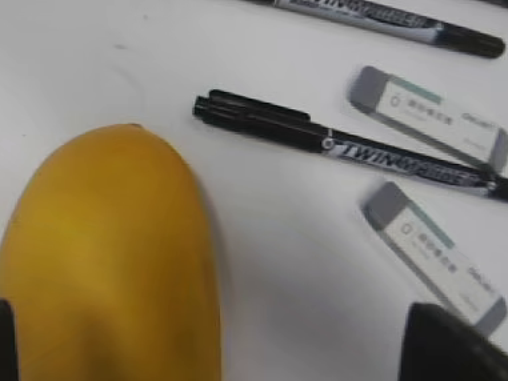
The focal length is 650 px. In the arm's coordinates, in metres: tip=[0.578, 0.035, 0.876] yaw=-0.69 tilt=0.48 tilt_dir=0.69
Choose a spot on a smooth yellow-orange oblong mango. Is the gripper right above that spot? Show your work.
Smooth yellow-orange oblong mango: pixel (107, 268)
Going straight down, the gripper lands at: (180, 315)
Error right in the picture ≈ -0.019 m
Error up in the picture ≈ 0.013 m
Picture right, in the arm's axes = (cos(yaw), sin(yaw)) = (cos(-0.69), sin(-0.69)) = (0.771, -0.637)
Picture up, in the arm's axes = (-sin(yaw), cos(yaw)) = (0.637, 0.771)
Move = error right * picture right + error up * picture up = -0.019 * (0.771, -0.637) + 0.013 * (0.637, 0.771) = (-0.006, 0.022) m
Target = tip + move = (0.578, 0.035) + (-0.006, 0.022) = (0.572, 0.057) m
Distance to move = sqrt((-0.006)^2 + 0.022^2) = 0.023 m
Lined up (within 0.02 m)? 0.023 >= 0.02, so no
